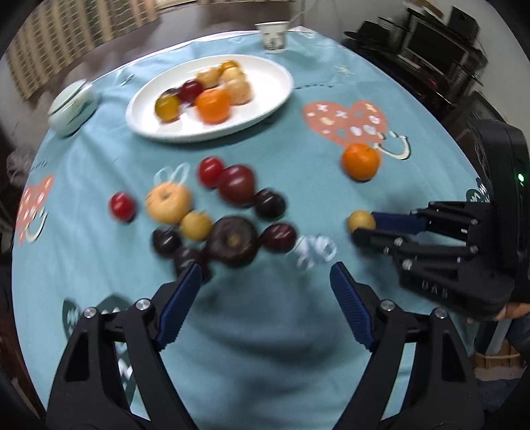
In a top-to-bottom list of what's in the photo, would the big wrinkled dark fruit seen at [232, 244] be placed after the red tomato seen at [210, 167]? yes
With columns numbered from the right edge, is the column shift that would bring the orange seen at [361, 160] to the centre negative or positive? positive
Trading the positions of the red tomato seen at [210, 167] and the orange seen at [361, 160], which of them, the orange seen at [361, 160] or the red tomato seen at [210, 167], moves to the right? the red tomato
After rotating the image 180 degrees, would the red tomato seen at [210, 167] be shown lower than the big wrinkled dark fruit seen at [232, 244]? yes
